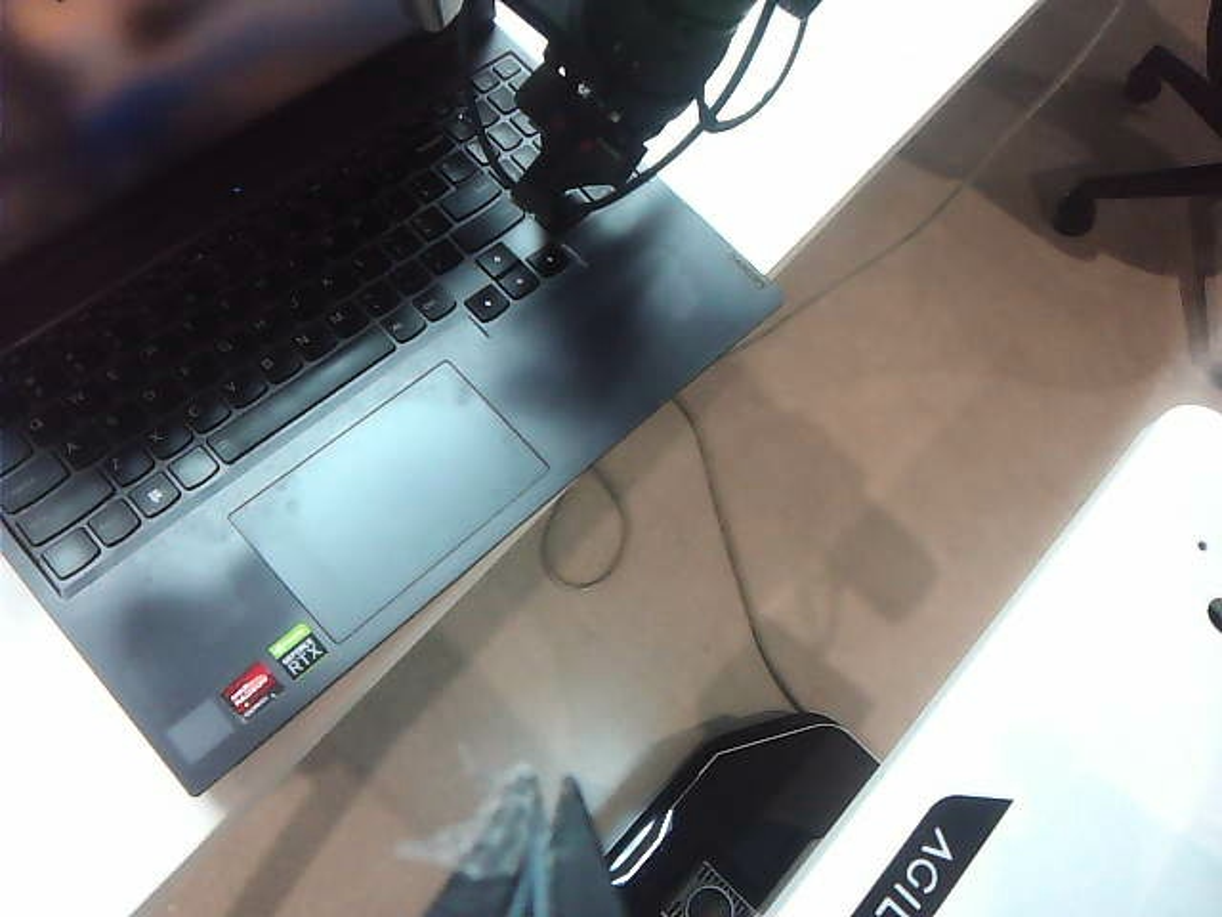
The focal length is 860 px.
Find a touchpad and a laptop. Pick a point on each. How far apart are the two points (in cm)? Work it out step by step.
Touchpad: pixel (371, 511), depth ≈ 38.9 cm
Laptop: pixel (302, 367), depth ≈ 41.1 cm
Gap across the image ≈ 7.7 cm
Depth gap = 41.1 - 38.9 = 2.2 cm
Total distance = √(gap across the image² + depth gap²) = √(7.7² + 2.2²) = 8.0 cm
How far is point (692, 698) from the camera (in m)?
1.16
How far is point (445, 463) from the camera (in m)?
0.40
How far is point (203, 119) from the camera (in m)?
0.41
